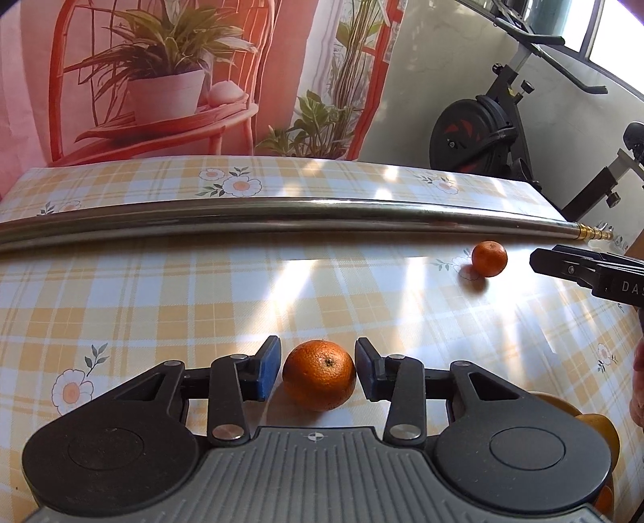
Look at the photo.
> What distance is the table at pixel column 161, row 290 from the camera at?
approx. 18.3 cm
> Would you say the long metal rod at pixel column 282, row 215 or the spot at column 135, row 59 is farther from the camera?
the spot at column 135, row 59
> Judging from the image, how far is the smaller orange at pixel column 489, row 258 from the table at pixel column 161, row 290?
approx. 26.8 cm
> Could you check if the smaller orange at pixel column 489, row 258 is closer to the camera than 10 cm? (Y/N)
N
> How far back from the lens is the spot at column 256, row 106?
approx. 56.6 cm
> Find the depth of the spot at column 365, row 89.
approx. 77.1 cm
> Looking from the camera, how much further away is the spot at column 304, row 44 than the spot at column 226, row 384?
approx. 43.9 cm
